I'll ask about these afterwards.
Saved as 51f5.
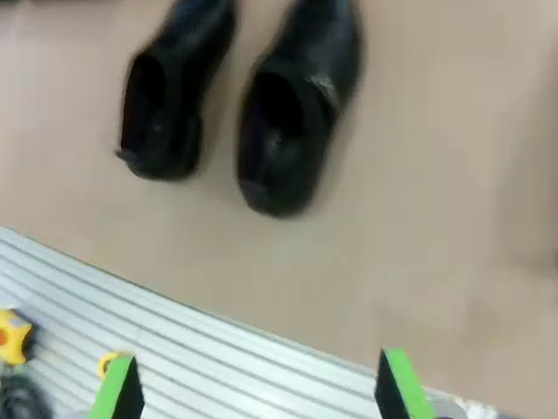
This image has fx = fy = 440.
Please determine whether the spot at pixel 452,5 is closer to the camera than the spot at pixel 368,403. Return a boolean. True
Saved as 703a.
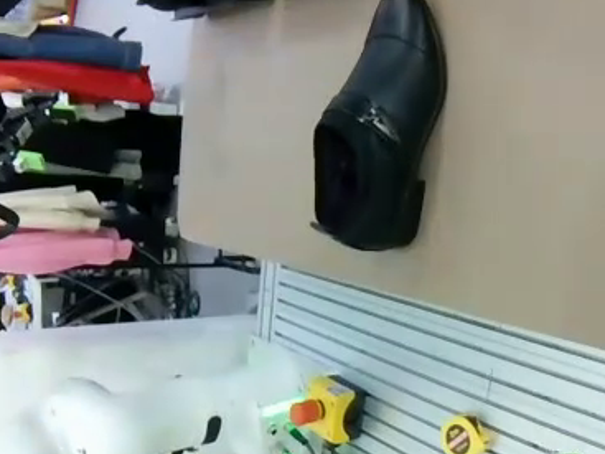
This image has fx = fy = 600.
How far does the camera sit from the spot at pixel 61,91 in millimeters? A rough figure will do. Approximately 1686 mm.
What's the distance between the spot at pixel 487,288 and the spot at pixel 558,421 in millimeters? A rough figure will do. Approximately 206 mm.
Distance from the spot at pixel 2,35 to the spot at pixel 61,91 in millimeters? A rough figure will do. Approximately 260 mm.
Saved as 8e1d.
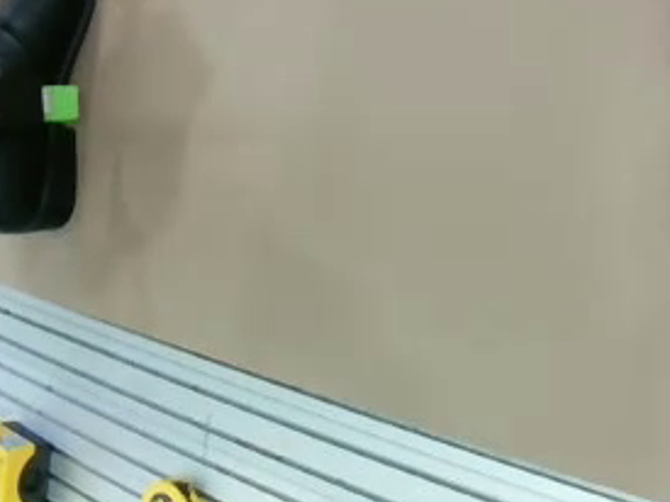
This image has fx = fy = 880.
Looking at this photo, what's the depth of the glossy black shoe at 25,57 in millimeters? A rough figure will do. Approximately 584 mm.
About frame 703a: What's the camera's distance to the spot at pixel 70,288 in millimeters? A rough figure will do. Approximately 3662 mm.
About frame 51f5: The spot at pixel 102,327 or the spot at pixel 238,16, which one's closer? The spot at pixel 238,16.
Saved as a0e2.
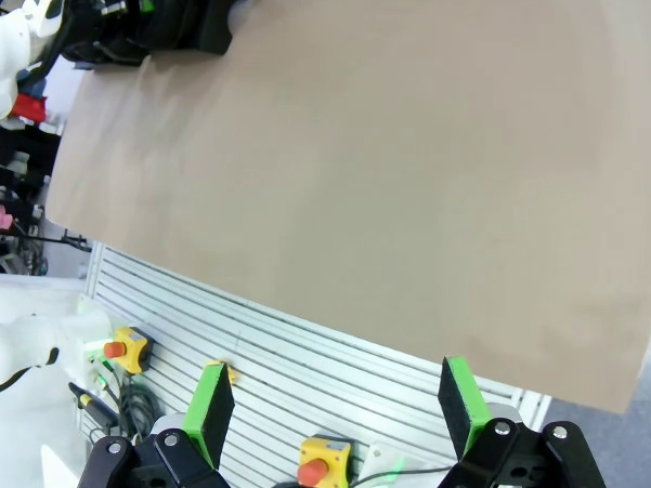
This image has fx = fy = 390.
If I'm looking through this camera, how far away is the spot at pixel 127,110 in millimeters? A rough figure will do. Approximately 702 mm.
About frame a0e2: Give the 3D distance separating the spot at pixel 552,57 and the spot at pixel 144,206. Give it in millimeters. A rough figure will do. Approximately 671 mm.
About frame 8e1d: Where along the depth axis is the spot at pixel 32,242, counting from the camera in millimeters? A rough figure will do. Approximately 667 mm.
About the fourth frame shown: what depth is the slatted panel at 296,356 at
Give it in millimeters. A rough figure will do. Approximately 648 mm.
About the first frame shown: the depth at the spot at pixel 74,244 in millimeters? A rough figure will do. Approximately 536 mm.
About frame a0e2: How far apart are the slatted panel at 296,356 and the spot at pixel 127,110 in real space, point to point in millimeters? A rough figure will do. Approximately 584 mm.
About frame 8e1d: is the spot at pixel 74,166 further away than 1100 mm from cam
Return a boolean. False
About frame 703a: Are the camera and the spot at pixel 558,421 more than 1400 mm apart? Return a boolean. False
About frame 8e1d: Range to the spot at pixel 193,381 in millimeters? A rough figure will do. Approximately 753 mm.
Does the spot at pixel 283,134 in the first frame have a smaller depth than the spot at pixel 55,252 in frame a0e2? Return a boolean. True
